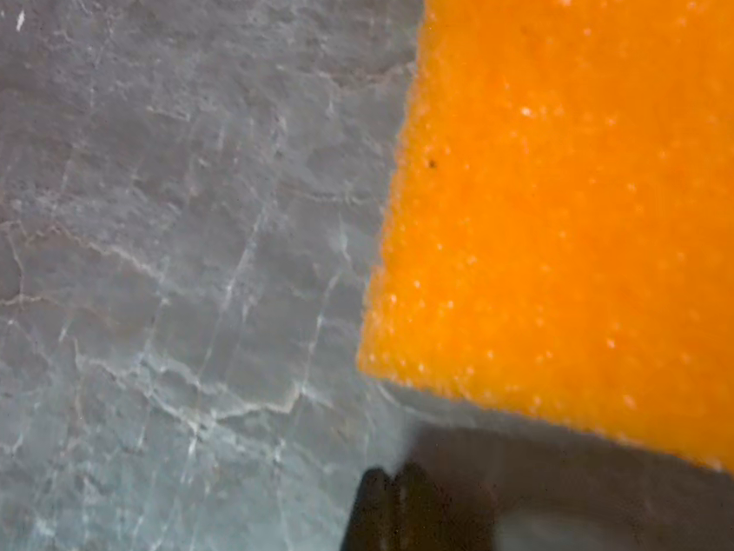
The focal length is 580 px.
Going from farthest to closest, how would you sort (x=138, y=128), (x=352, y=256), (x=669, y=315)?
(x=138, y=128) → (x=352, y=256) → (x=669, y=315)

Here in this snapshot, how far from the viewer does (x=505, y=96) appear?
0.085 m

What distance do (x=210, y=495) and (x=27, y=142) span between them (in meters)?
0.099

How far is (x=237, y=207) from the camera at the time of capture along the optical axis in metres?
0.128

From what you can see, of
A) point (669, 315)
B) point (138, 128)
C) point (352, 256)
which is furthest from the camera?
point (138, 128)

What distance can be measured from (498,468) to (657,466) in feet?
0.080

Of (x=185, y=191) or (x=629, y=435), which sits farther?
(x=185, y=191)

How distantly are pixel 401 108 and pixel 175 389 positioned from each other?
0.233ft

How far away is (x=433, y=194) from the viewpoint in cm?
8.9

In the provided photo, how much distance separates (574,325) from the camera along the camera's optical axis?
0.081m

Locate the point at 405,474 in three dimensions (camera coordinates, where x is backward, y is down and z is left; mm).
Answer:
(-96, 27, -6)

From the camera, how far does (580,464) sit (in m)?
0.099

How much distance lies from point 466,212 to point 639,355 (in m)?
0.029

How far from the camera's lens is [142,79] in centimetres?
14.4

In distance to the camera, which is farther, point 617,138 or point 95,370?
point 95,370

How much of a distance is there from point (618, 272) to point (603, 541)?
41 mm

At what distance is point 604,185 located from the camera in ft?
0.262

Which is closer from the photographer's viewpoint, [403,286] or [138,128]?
[403,286]

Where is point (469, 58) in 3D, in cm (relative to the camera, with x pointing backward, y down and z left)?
(-8.7, -3.2, -1.6)

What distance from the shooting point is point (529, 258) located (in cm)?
8.4

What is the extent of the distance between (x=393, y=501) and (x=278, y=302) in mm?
45

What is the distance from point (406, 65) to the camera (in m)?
0.119

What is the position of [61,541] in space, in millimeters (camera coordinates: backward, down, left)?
(-130, 48, 61)
